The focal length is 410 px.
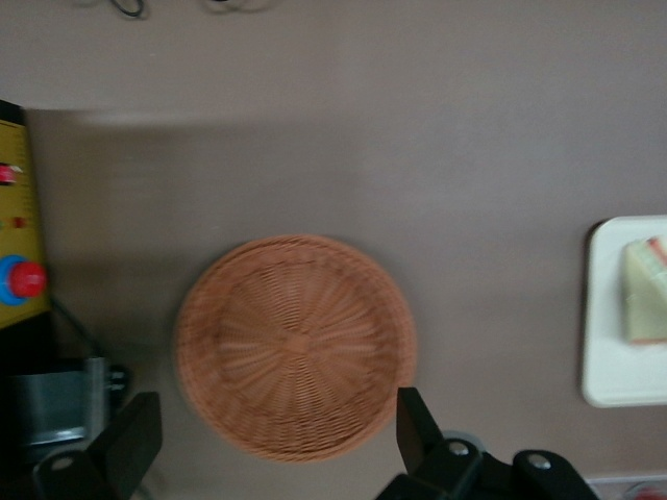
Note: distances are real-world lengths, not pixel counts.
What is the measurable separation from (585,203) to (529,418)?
310 mm

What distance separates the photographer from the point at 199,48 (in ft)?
1.633

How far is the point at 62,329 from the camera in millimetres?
535

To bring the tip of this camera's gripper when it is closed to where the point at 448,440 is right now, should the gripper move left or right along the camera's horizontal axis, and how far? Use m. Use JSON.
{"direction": "right", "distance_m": 0.043}

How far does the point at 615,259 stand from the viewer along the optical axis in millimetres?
546

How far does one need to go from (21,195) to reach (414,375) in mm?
546

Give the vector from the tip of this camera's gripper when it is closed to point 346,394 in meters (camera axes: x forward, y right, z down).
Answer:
(0.386, 0.026, 0.137)

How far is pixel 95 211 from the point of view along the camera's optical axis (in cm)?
51.8

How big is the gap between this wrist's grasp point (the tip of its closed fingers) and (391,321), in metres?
0.357

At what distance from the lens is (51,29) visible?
0.490 metres

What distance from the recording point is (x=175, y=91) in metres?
0.503

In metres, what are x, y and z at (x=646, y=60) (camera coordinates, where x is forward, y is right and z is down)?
(0.516, 0.397, -0.249)

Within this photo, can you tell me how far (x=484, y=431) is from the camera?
0.575m

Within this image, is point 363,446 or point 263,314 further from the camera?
point 363,446

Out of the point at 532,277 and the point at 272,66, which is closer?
the point at 272,66

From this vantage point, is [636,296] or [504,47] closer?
[504,47]

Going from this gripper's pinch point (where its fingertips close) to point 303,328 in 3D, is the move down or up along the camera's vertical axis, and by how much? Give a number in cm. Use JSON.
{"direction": "down", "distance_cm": 4.5}

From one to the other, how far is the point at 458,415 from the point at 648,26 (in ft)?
1.852

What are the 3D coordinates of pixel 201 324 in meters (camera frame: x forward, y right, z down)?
(0.503, -0.168, 0.086)

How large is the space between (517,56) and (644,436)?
564 millimetres

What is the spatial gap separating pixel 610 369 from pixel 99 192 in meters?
0.732

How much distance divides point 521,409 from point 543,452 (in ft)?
1.789

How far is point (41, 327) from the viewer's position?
0.511 m

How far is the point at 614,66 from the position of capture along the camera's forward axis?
51.6 centimetres

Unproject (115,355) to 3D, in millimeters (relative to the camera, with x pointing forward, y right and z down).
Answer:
(543, -299, 136)
